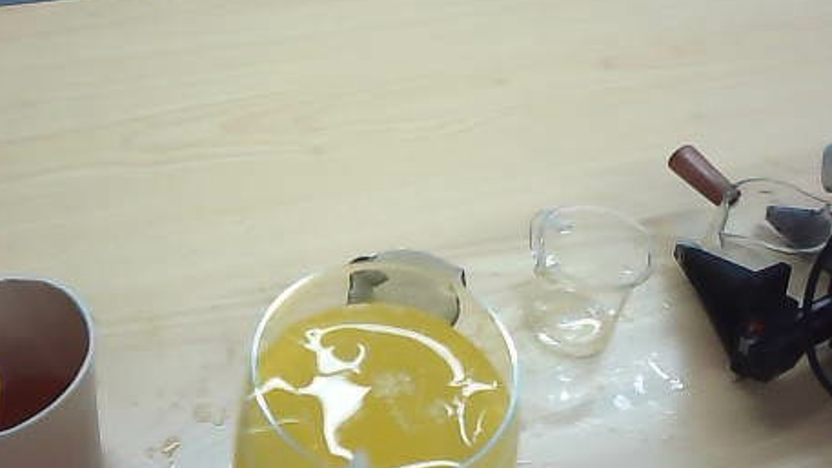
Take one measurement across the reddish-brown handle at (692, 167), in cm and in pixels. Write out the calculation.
Physical span ≈ 4.1 cm
Edge pixels: (675, 150), (723, 198)
Span in pixels = sqrt((723 - 675)^2 + (198 - 150)^2) = 68 px
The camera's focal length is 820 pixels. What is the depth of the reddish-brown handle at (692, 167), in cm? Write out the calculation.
Depth = focal length * physical span / span in pixels = 820 * 4.1 / 68 = 49.4 cm
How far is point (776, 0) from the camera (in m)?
0.75
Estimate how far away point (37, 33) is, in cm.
63.5
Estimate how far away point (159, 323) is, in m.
0.45
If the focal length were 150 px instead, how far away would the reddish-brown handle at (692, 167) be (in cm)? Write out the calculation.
Depth = focal length * physical span / span in pixels = 150 * 4.1 / 68 = 9.0 cm
